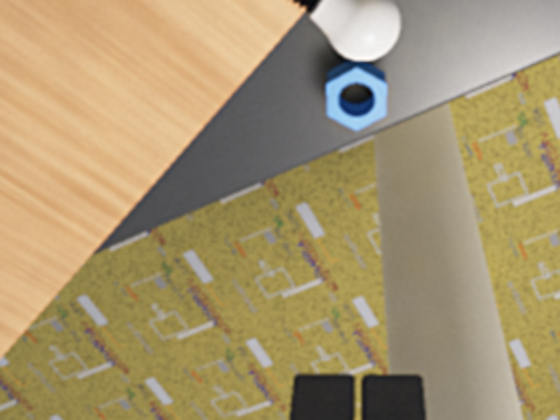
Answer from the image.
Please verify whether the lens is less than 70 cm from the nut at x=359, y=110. yes
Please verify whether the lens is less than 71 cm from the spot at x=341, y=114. yes
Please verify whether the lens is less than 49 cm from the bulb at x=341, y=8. yes
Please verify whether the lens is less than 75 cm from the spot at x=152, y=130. yes
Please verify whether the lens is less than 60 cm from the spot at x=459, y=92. yes
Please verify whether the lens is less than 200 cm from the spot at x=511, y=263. yes
